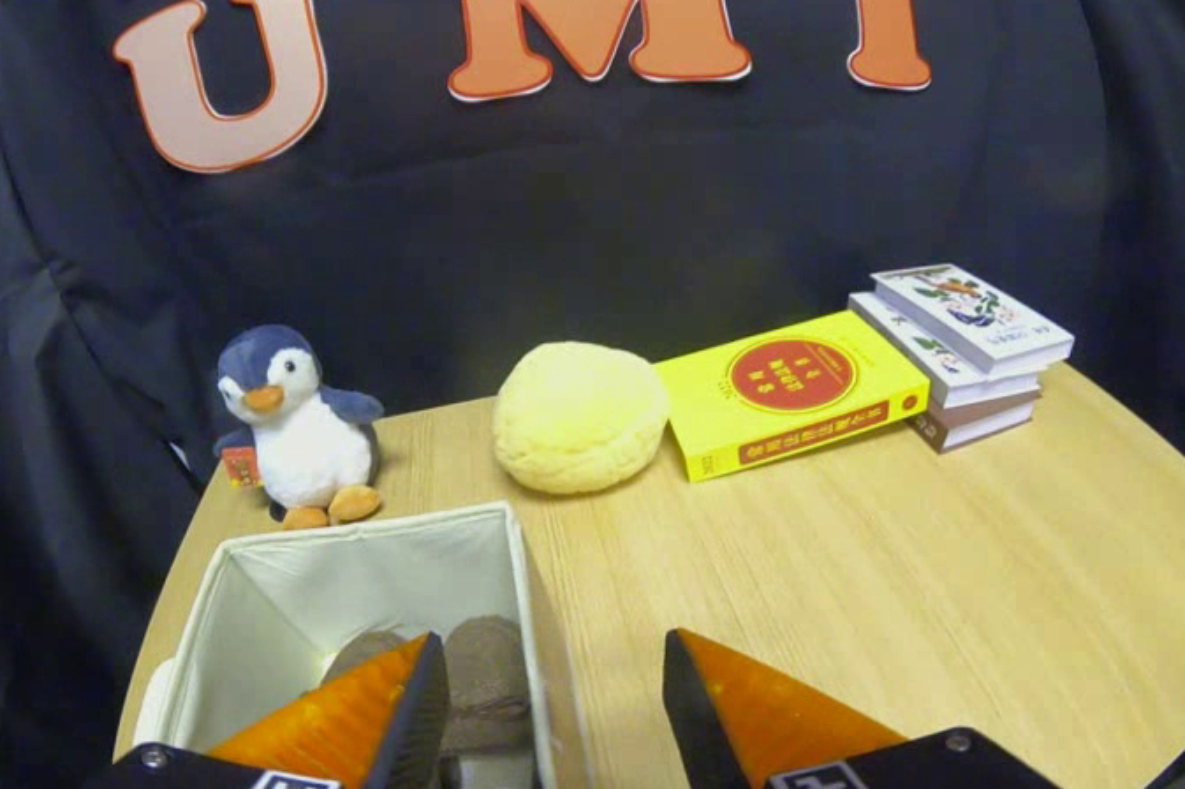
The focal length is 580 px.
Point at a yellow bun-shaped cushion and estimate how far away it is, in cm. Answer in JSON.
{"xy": [580, 416], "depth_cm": 47.6}
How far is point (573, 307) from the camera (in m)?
0.72
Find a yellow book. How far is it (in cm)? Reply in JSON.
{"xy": [814, 381], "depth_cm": 53.8}
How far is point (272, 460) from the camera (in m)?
0.50
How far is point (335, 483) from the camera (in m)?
0.52
